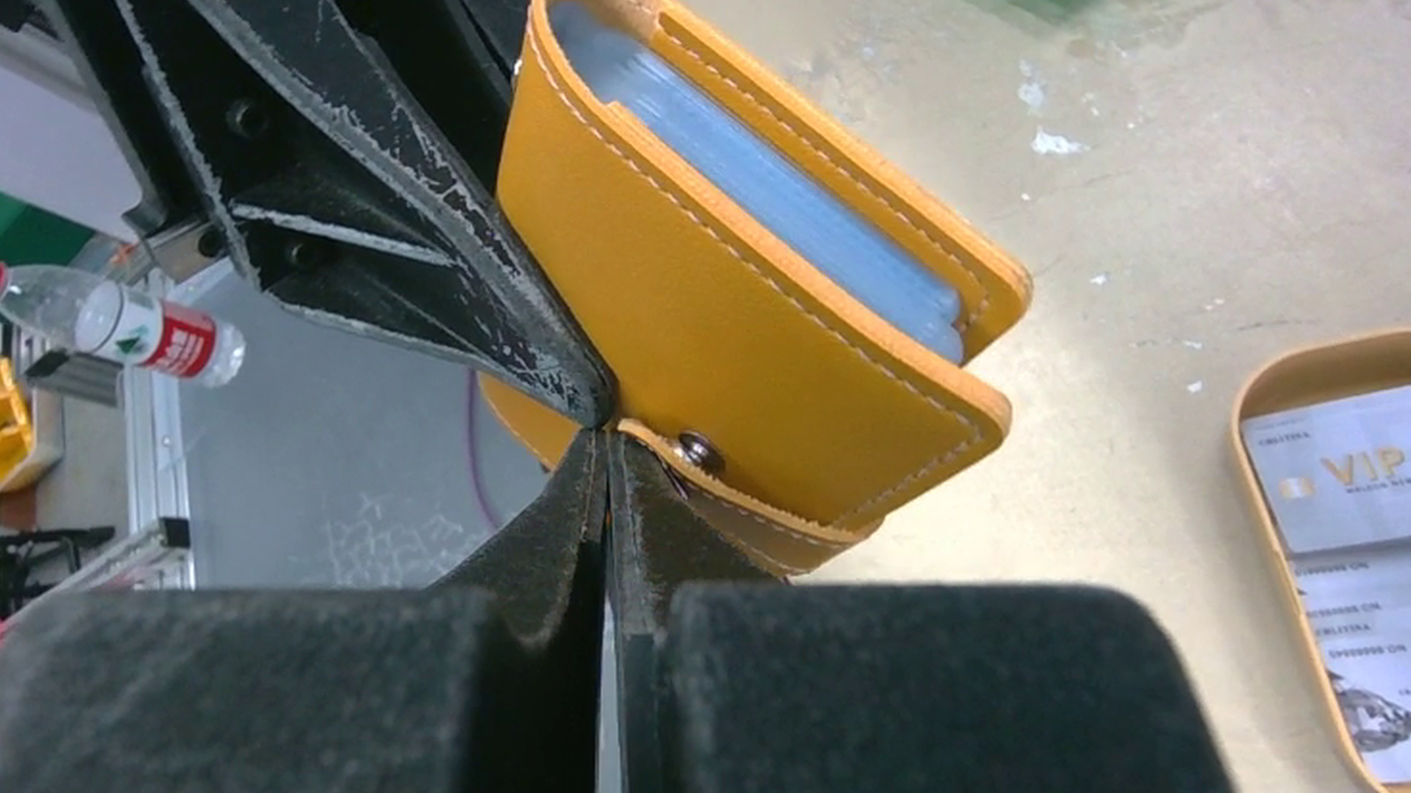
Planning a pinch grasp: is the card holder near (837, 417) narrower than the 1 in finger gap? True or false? False.
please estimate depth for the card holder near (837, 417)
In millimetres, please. Roughly 103 mm.
